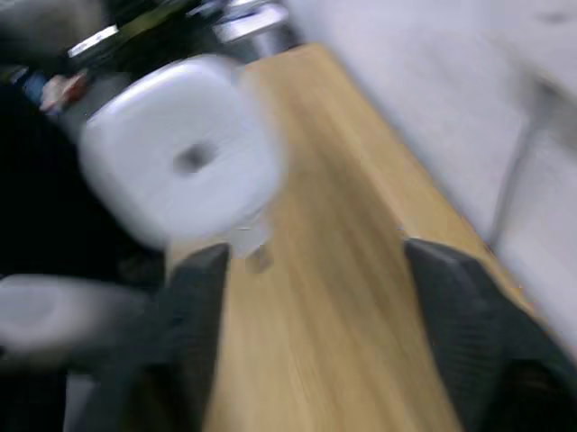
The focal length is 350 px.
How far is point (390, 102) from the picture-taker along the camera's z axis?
45.7 centimetres

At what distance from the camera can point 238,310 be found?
1.043 feet

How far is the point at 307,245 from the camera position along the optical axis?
0.35m

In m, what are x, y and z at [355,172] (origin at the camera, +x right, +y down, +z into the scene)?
(0.074, -0.051, 0.397)

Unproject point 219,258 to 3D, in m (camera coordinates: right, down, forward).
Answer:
(-0.019, 0.011, 0.095)

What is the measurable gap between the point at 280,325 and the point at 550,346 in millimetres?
254

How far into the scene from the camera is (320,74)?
55.4cm

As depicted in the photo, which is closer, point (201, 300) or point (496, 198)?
point (201, 300)

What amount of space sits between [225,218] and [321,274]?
0.23 meters

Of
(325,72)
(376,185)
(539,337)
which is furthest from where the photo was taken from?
(325,72)

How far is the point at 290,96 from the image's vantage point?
52.4 cm

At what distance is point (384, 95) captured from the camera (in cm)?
46.9

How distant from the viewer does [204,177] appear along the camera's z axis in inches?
4.11

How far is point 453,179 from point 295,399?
0.856ft

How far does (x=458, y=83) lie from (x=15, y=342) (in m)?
0.49

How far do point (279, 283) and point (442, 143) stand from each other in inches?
8.72

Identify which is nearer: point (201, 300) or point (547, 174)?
point (201, 300)

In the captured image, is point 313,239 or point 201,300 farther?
point 313,239

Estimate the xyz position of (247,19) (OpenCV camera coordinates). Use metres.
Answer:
(-0.102, -0.484, 0.850)

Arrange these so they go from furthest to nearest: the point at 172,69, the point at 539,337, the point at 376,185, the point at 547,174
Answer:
1. the point at 376,185
2. the point at 547,174
3. the point at 172,69
4. the point at 539,337

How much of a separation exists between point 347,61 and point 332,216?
330 millimetres

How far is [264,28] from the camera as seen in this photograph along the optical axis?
819 mm

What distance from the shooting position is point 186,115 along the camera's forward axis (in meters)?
0.10
